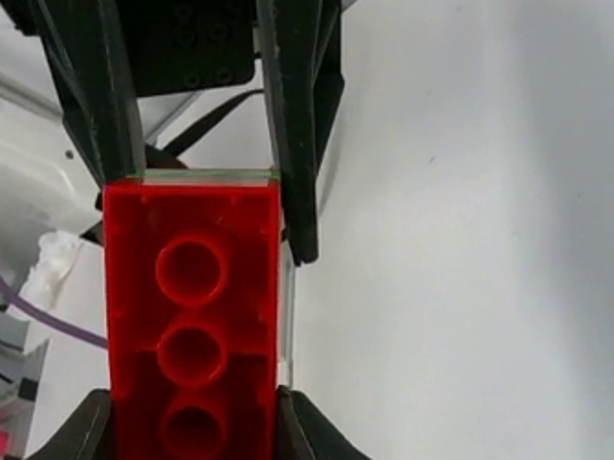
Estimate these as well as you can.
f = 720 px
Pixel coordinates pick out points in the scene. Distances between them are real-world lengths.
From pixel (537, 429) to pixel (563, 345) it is 1.8 in.
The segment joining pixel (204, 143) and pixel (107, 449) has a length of 28.2 in.
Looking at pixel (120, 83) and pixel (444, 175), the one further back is pixel (444, 175).
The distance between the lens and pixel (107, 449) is 4.4 in.
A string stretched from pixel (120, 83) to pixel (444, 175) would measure 14.3 in.
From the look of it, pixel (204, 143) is 31.9 in from the camera.
